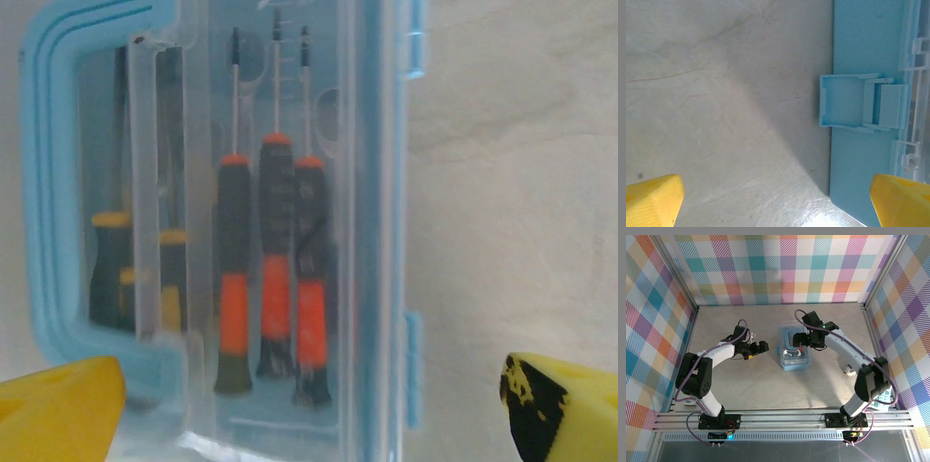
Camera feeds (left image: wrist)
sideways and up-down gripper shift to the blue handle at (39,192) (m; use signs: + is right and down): -0.087, -0.031
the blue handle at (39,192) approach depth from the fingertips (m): 0.046
